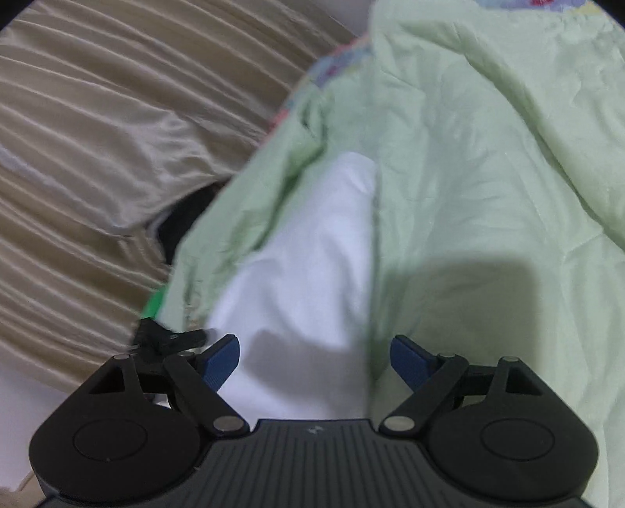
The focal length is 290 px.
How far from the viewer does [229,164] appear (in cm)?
91.6

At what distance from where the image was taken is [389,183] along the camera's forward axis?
220mm

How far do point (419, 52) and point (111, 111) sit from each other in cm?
106.1

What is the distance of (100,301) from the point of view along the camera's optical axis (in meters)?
0.958

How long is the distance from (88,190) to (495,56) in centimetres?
118.8

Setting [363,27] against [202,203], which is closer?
[202,203]

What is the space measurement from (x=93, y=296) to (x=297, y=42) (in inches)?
57.87

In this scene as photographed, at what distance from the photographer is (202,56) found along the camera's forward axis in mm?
919

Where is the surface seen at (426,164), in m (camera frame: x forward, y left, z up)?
(0.197, -0.081, 0.080)

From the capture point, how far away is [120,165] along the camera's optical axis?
0.819 m

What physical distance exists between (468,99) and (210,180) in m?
0.878

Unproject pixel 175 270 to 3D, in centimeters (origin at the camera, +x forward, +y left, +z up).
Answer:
(76.3, 40.6, 0.2)

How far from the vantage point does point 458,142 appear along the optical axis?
17.2 cm

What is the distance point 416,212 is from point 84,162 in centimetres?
114.2

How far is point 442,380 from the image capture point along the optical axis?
7.5 cm

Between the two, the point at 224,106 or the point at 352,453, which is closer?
the point at 352,453

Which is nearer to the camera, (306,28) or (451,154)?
(451,154)

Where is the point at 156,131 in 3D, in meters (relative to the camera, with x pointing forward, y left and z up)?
(0.824, 0.567, 0.490)

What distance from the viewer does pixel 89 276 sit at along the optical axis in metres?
0.916

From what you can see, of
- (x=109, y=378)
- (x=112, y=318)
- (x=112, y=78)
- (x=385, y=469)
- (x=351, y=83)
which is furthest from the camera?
(x=112, y=318)

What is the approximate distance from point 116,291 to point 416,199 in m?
1.205

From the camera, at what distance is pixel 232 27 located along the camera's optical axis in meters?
0.927

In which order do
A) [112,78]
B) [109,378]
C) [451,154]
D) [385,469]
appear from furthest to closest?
[112,78]
[451,154]
[109,378]
[385,469]
